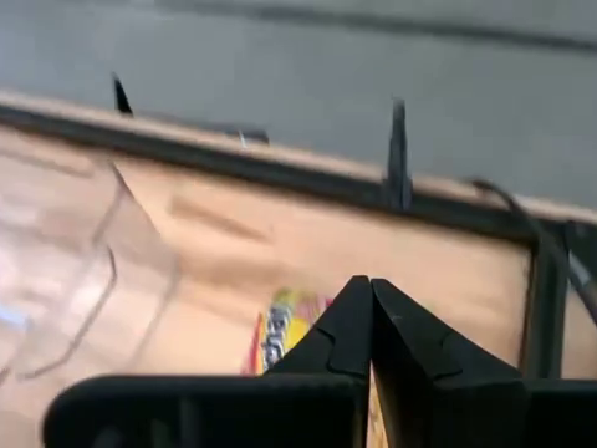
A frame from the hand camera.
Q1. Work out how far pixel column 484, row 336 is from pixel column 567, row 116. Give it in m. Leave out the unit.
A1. 1.36

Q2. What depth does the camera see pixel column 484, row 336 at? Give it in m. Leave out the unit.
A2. 0.27

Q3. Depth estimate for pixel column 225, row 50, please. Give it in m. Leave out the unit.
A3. 1.70

